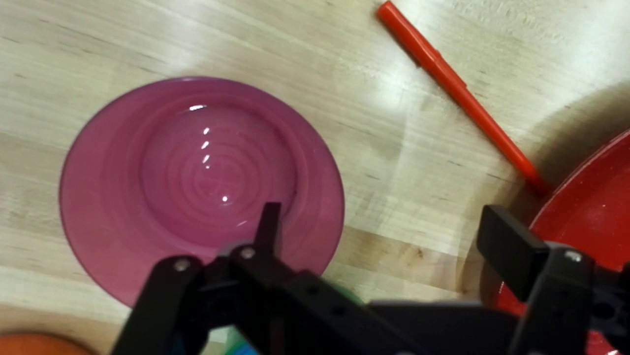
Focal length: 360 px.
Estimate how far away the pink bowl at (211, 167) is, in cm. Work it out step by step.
Physical size ≈ 14.7 cm
Edges: (59, 208), (334, 161)
Size in pixels = √((334 - 59)² + (208 - 161)²) = 279 px
Distance = focal length · physical size / size in pixels = 360 · 14.7 / 279 = 19.0 cm
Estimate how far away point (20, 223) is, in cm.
19.6
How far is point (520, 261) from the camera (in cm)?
12.9
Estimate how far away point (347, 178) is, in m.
0.209
